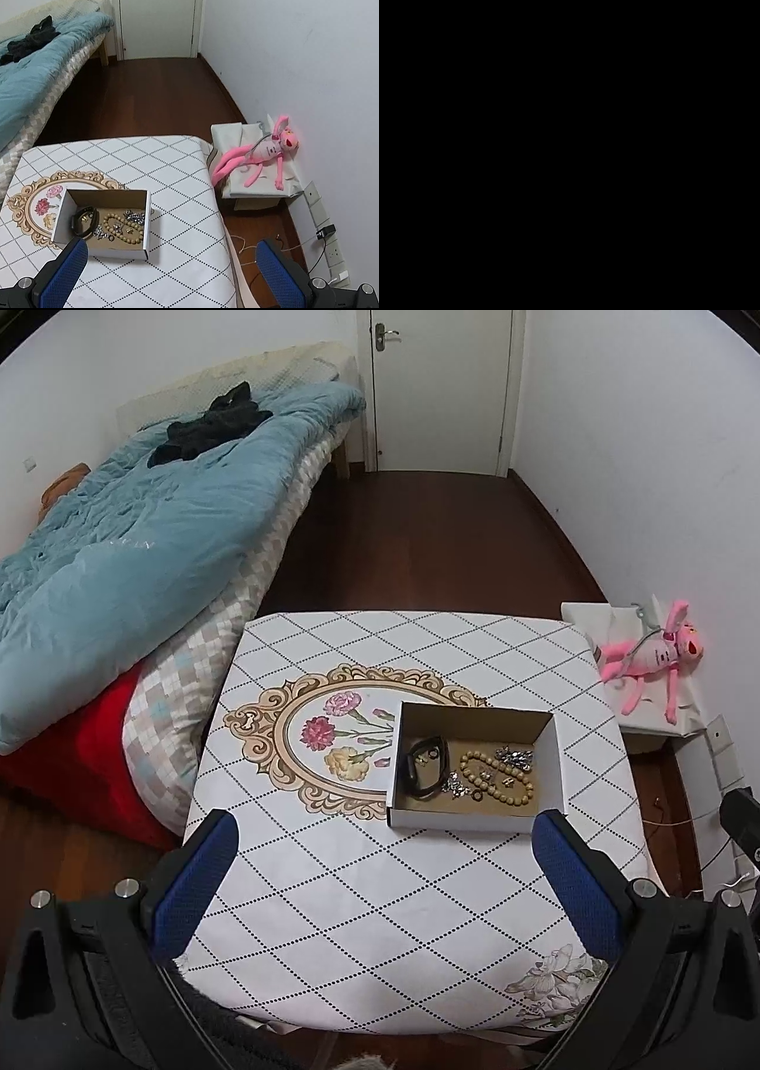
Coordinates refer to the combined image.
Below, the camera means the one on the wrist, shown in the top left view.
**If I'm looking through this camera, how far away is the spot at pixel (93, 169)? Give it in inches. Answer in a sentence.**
From the lens, the spot at pixel (93, 169) is about 18.9 in away.

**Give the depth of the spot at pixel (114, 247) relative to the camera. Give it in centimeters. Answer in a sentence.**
In camera coordinates, the spot at pixel (114, 247) has a depth of 35.1 cm.

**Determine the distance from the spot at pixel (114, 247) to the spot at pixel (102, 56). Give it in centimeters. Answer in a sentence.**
As the crow flies, the spot at pixel (114, 247) to the spot at pixel (102, 56) is 216.7 cm.

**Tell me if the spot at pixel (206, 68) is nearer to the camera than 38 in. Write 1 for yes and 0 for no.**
0

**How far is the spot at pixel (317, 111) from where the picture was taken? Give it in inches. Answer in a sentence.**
Along the camera's viewing axis, the spot at pixel (317, 111) is 25.9 in out.

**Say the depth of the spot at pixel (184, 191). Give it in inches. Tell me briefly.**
The depth of the spot at pixel (184, 191) is 18.3 in.

